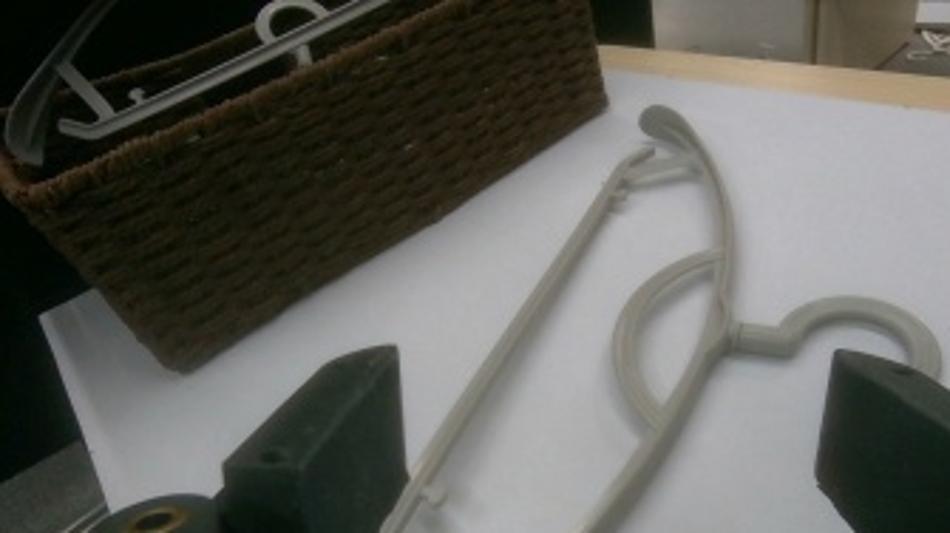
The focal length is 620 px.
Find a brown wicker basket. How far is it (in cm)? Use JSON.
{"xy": [211, 214], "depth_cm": 34.5}
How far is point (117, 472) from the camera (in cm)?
31.7
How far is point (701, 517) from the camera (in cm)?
22.7
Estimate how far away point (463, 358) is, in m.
0.321
